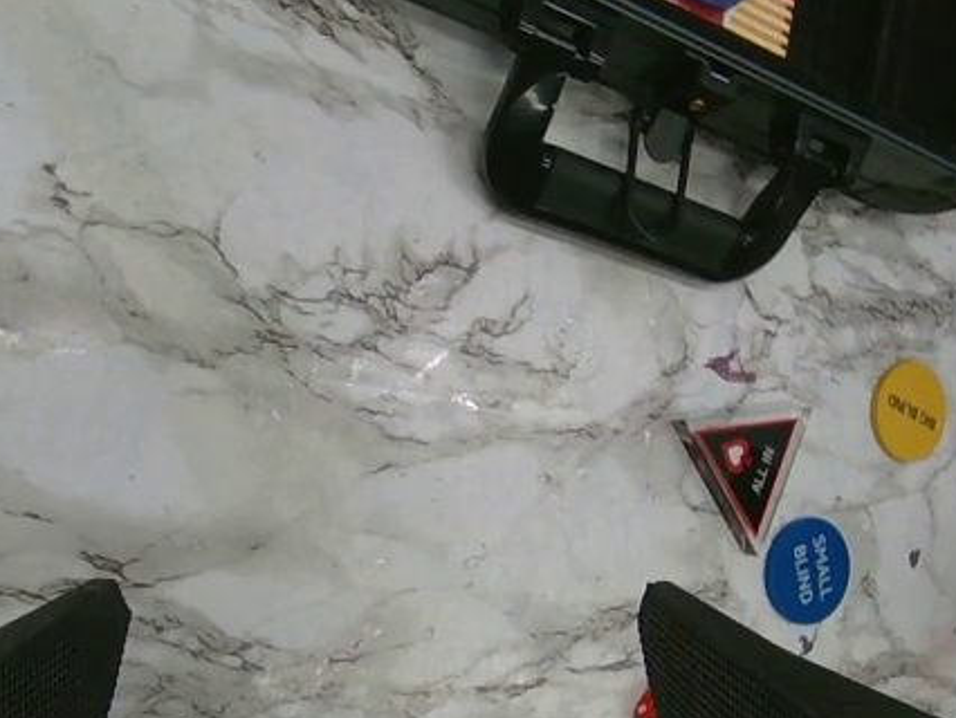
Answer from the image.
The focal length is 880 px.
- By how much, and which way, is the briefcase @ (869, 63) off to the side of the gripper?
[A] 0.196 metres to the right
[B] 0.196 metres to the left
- A
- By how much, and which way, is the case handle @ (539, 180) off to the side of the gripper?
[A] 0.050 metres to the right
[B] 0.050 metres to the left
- A
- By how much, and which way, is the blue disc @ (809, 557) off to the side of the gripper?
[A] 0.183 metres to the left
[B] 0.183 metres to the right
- B
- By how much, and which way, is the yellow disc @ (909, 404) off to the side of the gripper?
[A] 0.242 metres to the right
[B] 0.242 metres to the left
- A
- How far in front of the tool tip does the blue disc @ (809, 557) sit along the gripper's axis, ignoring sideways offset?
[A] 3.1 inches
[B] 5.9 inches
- B
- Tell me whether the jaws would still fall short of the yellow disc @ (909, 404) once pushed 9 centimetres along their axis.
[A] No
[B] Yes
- B
